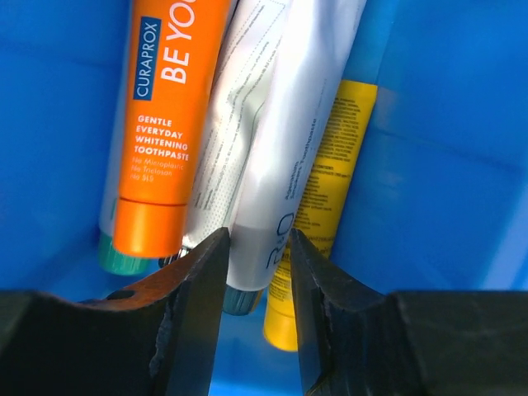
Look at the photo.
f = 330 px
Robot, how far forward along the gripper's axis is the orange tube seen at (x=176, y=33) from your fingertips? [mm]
45 mm from the fingertips.
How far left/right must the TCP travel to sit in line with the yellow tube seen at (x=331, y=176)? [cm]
It's 3.6 cm right.
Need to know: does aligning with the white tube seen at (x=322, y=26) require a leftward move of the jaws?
No.
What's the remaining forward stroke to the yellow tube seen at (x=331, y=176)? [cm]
About 3.1 cm.
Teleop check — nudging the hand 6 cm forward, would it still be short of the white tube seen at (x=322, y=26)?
No.
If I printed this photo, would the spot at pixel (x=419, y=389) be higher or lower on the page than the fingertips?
In the photo, the spot at pixel (x=419, y=389) appears lower than the fingertips.
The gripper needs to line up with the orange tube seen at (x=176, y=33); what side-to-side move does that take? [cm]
Roughly 3.1 cm left.
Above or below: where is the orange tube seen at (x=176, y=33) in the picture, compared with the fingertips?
In the picture, the orange tube seen at (x=176, y=33) is above the fingertips.
